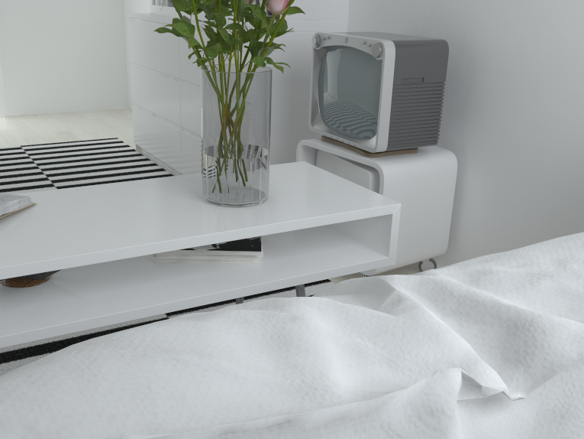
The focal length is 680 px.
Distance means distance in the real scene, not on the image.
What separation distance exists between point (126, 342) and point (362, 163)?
6.64ft

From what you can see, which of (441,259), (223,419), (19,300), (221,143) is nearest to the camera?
(223,419)

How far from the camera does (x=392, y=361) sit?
303mm

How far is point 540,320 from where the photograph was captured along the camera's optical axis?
0.32 m

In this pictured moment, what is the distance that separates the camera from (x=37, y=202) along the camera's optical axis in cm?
156

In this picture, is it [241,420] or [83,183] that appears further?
[83,183]

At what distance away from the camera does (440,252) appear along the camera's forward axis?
2.46 meters

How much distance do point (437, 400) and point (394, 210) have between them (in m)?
1.39

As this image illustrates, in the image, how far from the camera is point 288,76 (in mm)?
2798

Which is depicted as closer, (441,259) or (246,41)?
(246,41)

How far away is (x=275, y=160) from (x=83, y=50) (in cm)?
308

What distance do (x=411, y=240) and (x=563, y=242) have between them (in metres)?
1.94

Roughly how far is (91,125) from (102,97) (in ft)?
2.11

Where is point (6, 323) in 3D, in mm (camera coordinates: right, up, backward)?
(-551, -200, -1287)

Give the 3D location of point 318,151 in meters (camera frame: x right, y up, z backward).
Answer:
(0.10, 0.25, -2.53)

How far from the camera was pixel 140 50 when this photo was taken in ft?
12.6

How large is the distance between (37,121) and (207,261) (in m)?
3.85

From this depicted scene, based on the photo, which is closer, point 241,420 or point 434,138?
point 241,420

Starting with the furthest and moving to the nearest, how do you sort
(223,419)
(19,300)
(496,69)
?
(496,69), (19,300), (223,419)

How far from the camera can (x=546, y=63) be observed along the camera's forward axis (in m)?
2.05

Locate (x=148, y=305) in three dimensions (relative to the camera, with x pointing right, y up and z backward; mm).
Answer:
(-296, -177, -1383)

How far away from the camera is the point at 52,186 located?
3.42m

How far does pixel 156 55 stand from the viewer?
3632 millimetres
